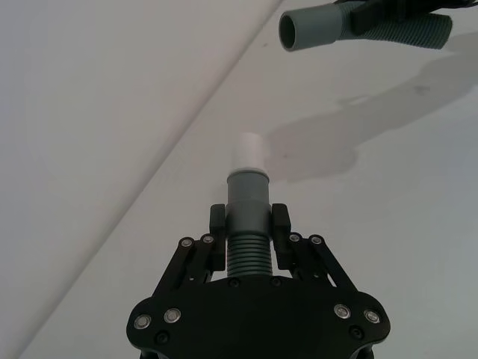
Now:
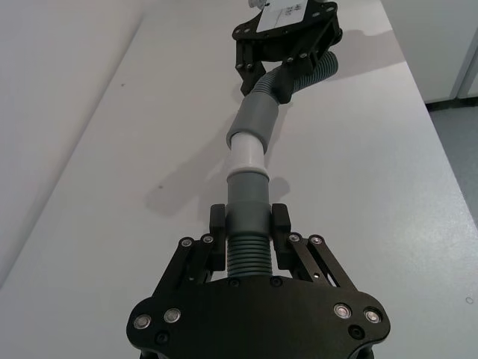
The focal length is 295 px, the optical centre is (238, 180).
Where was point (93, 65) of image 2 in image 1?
[242, 22]
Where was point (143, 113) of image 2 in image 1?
[281, 77]
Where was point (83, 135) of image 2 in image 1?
[220, 90]
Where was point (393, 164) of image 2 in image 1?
out of view
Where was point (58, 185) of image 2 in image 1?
[192, 132]
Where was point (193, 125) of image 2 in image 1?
[333, 98]
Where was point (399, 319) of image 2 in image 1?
out of view
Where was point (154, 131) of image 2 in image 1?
[290, 98]
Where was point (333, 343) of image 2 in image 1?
on the gripper
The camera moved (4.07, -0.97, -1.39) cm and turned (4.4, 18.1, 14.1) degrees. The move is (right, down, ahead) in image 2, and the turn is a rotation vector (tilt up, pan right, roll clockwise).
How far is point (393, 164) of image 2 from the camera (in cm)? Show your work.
In image 1: out of view, so can't triangulate
Estimated depth ≈ 32.7 cm
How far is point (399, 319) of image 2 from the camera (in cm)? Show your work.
In image 1: out of view, so can't triangulate
Estimated depth ≈ 23.4 cm
